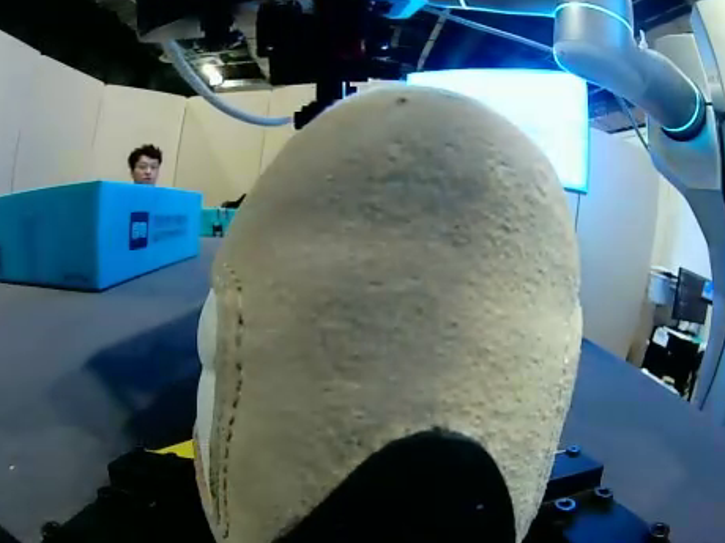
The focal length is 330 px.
**Question:** Less than 20 centimetres from the camera: is that where pixel (74, 315) is? Write 1 for yes and 0 for no.
**Answer:** 0

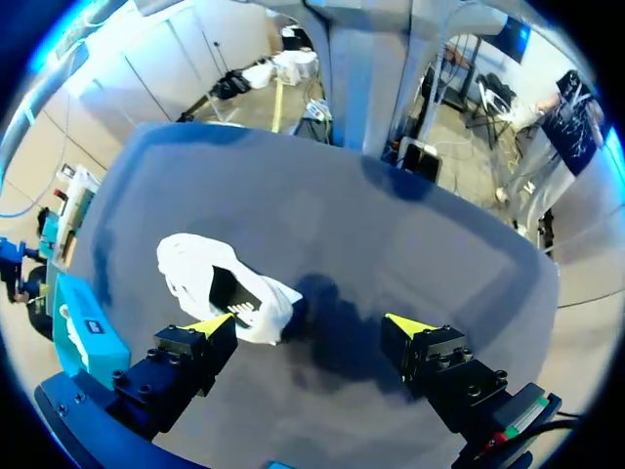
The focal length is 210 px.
**Question:** Less than 53 centimetres from the camera: is that where pixel (474, 164) is? Write 1 for yes and 0 for no.
**Answer:** 0

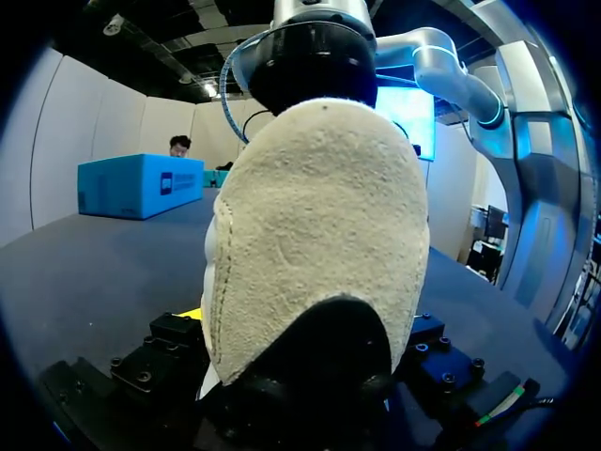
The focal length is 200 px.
**Question:** Less than 3 centimetres from the camera: is that where pixel (392, 273) is? Write 1 for yes and 0 for no.
**Answer:** 0

